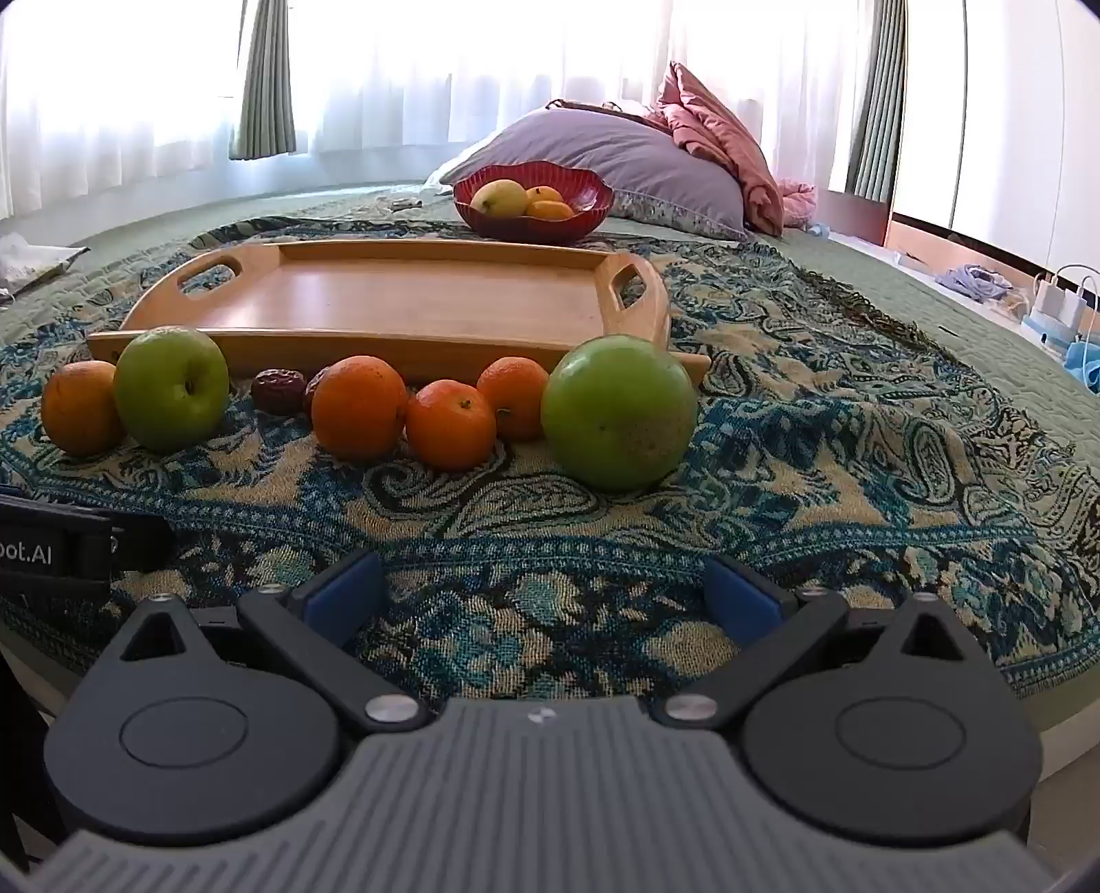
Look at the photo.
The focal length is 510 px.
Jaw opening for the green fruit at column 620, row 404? 5.5 cm
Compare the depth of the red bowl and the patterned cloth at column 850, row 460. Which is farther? the red bowl
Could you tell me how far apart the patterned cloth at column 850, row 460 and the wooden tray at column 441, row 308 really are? 26.3 cm
